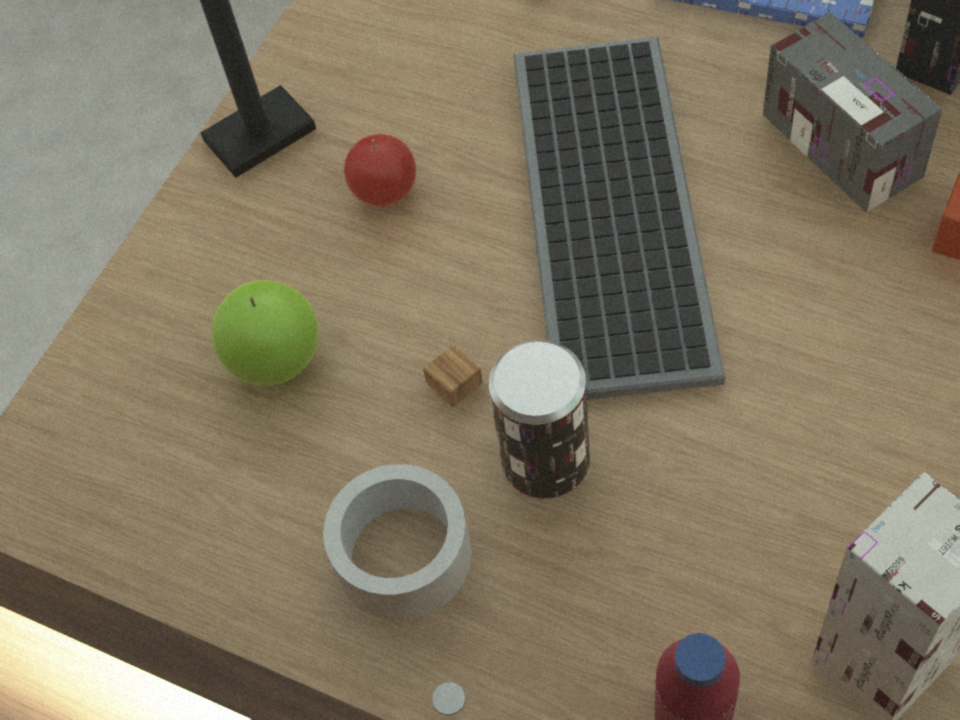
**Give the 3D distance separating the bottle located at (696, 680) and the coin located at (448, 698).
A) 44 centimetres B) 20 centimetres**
B) 20 centimetres

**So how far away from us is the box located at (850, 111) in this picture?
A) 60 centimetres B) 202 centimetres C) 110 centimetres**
C) 110 centimetres

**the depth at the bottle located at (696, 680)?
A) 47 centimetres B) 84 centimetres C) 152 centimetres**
B) 84 centimetres

